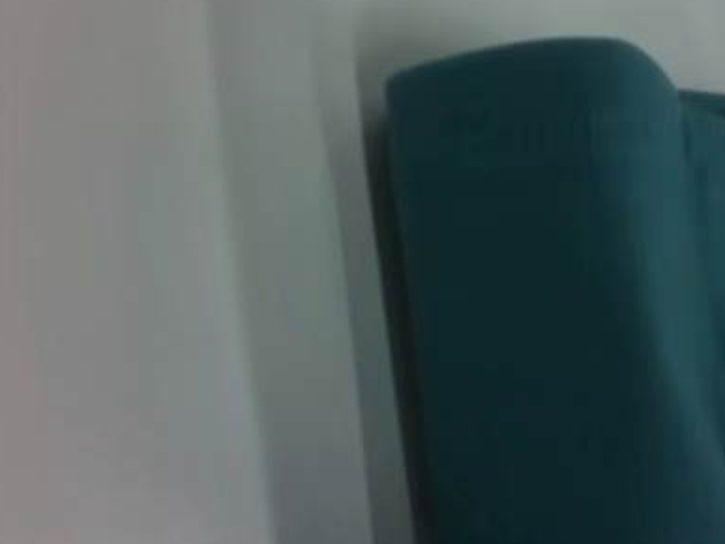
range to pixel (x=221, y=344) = 0.16 metres
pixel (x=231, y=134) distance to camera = 0.17 metres
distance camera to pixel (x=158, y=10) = 0.16 metres
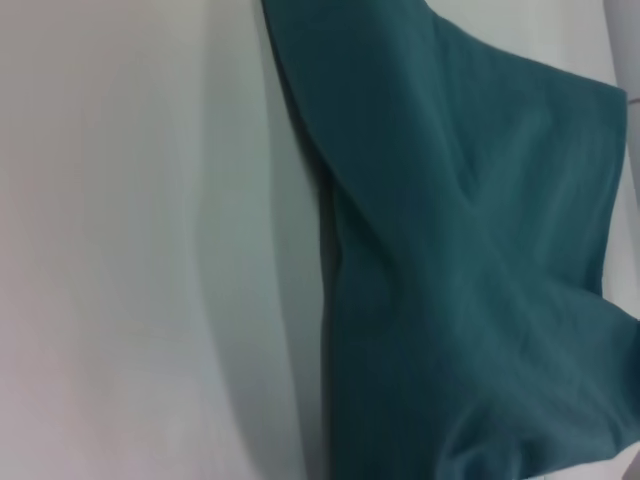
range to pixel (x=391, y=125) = 0.20 metres
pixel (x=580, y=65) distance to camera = 0.64 metres
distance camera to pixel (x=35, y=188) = 0.14 metres
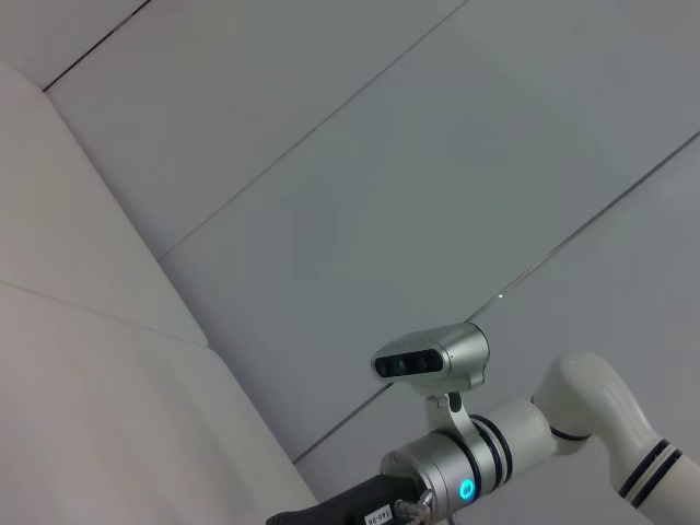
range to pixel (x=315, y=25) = 1.08 metres
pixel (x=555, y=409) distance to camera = 0.57 metres
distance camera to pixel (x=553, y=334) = 0.89 metres
